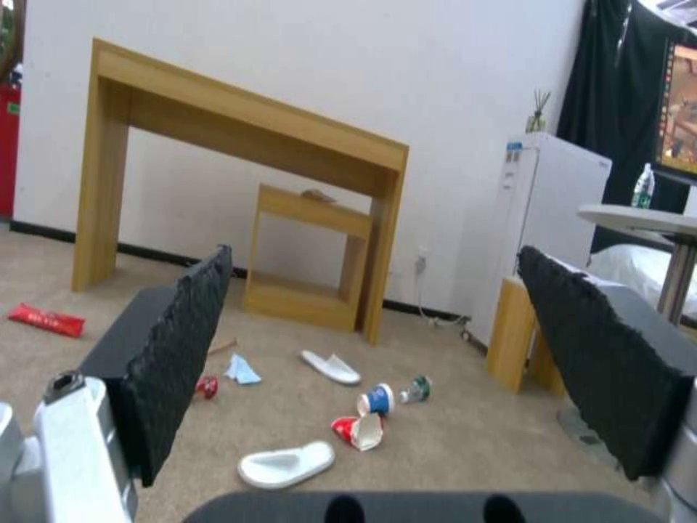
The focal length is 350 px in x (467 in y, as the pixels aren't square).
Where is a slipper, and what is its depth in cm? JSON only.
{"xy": [276, 469], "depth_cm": 83.9}
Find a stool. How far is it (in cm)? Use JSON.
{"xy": [276, 296], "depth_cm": 175.7}
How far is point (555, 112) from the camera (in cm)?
257.7
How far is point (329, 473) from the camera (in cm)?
91.1
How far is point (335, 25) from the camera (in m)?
2.130
